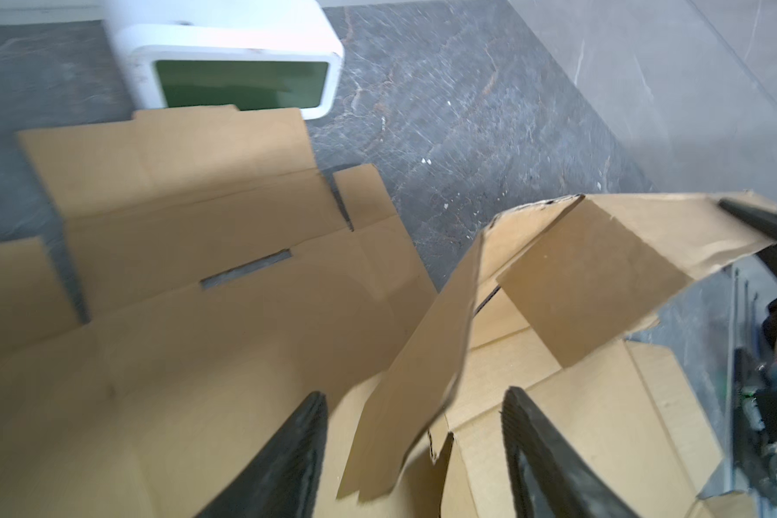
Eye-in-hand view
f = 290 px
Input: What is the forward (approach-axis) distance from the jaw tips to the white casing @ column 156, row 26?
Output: 13.1 cm
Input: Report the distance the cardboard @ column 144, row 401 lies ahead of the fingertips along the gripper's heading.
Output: 4.5 cm
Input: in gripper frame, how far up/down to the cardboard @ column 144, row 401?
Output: 5.4 cm down
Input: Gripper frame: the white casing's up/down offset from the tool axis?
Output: 11.4 cm up
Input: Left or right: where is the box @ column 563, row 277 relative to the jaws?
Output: right
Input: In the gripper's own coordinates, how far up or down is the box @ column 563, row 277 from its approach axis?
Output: 2.0 cm up
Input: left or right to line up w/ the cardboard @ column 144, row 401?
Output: left
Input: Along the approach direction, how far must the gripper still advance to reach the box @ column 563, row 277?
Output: 4.3 cm
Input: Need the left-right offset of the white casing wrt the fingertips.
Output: 13.9 cm left
